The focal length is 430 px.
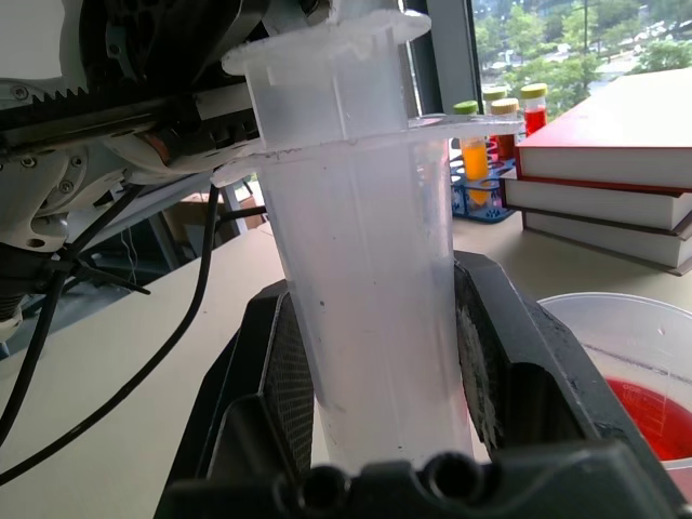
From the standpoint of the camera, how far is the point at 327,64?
6.8 cm

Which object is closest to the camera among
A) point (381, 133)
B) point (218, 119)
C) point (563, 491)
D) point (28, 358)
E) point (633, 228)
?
point (563, 491)

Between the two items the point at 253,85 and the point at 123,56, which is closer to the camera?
the point at 253,85

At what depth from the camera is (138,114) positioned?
106 mm

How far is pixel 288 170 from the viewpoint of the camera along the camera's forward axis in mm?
72

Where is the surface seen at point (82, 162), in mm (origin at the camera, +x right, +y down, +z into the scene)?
(-109, -41, 178)

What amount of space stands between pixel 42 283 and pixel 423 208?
206 mm

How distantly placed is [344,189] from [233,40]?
4.8 centimetres

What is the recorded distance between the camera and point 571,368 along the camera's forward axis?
0.061 m

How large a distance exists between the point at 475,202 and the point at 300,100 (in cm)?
51.8

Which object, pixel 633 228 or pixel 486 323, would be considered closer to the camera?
pixel 486 323

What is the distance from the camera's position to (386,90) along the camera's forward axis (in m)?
0.071

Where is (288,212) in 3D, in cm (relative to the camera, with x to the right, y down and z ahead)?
(-1.0, -0.9, 7.7)

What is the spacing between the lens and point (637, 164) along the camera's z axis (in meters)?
0.359

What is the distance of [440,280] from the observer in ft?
0.260

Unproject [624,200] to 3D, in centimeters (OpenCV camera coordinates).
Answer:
(25.2, -5.3, 37.6)

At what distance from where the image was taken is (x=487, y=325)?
0.224 feet

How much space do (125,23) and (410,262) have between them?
96mm

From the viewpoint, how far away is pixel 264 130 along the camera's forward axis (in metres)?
0.074

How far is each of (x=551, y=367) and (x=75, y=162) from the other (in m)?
0.192

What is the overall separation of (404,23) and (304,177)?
0.030 m

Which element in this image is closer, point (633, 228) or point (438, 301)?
point (438, 301)

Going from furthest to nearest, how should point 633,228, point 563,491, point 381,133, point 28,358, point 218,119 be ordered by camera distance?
1. point 633,228
2. point 28,358
3. point 218,119
4. point 381,133
5. point 563,491
